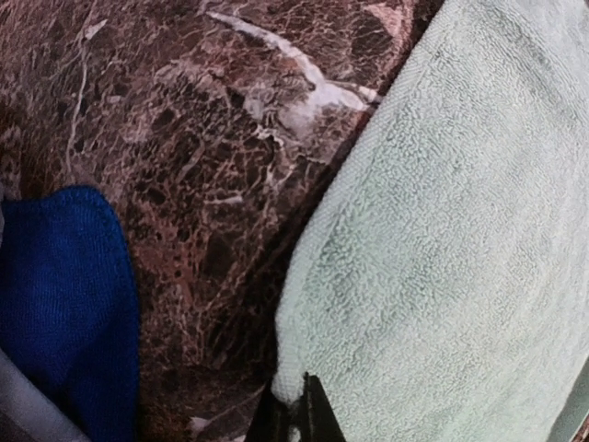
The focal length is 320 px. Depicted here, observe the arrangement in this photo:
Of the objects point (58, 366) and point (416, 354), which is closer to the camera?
point (58, 366)

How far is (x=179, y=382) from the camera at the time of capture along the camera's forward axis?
9.3 cm

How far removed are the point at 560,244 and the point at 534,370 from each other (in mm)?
64

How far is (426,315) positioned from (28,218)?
0.136 metres

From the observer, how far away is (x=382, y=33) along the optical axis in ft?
0.305

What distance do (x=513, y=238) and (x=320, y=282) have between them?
0.079m

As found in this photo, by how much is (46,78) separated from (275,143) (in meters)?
0.083

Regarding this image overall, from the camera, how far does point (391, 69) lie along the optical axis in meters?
0.095

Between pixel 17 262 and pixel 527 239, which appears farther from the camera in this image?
pixel 527 239

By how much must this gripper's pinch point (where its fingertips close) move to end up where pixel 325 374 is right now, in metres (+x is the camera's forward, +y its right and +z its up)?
(0.004, 0.010, 0.004)

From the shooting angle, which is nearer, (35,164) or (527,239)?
(35,164)

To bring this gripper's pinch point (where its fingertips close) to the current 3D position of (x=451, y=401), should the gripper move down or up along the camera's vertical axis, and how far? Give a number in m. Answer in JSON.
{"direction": "down", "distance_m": 0.021}

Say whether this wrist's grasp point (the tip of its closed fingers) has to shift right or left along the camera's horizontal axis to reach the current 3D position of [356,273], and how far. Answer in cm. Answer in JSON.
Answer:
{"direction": "right", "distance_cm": 1.9}

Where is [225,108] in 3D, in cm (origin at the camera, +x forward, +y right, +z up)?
(8.8, -1.8, 3.4)

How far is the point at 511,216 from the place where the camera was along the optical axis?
10.0 cm

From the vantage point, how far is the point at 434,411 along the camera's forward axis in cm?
10.5

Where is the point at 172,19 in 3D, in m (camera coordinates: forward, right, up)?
(0.082, -0.037, 0.065)

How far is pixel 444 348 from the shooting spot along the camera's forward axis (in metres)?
0.101

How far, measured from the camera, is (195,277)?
9.1cm

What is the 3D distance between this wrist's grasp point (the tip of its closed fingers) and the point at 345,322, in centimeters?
2.8

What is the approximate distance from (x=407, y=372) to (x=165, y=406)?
8.8 centimetres

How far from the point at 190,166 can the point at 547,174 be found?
0.141m

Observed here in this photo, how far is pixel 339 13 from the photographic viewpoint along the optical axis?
0.090 m

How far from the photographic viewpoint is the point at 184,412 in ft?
0.310

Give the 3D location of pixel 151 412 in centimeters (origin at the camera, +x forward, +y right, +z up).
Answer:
(9.3, -4.9, -6.8)
